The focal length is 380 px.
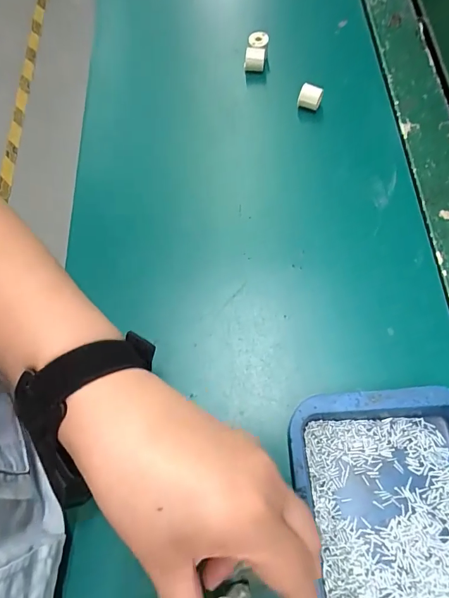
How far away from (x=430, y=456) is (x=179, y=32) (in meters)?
0.77

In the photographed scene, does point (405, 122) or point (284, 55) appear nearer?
point (405, 122)

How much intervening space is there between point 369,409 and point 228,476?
11.6cm

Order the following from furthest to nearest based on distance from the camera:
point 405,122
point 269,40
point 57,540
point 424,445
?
point 269,40 → point 405,122 → point 424,445 → point 57,540

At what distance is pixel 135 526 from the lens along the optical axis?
0.560 ft

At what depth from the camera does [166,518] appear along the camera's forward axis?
0.545 feet

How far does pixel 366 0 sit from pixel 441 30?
0.36m

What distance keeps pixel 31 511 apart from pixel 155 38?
0.73 meters

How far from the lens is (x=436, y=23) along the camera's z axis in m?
0.65

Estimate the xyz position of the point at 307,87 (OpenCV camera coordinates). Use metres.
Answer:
(0.076, -0.194, 0.348)

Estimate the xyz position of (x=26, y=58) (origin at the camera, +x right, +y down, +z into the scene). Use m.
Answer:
(-0.705, -0.859, 1.355)

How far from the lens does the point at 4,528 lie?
0.20m

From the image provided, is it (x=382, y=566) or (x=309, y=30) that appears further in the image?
(x=309, y=30)

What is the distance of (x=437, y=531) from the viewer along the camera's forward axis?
23.2cm

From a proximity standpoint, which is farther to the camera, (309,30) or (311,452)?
(309,30)

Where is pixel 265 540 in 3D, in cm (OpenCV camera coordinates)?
(1.7, 10.3, 16.1)

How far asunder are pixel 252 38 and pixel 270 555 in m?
0.43

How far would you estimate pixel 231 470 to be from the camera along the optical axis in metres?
0.18

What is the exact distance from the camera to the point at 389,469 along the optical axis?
0.25 meters

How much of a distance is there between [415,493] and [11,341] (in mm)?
269

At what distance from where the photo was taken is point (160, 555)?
173 mm

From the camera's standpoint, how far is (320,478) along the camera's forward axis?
246 millimetres

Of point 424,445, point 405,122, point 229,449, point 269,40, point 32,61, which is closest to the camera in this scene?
point 229,449
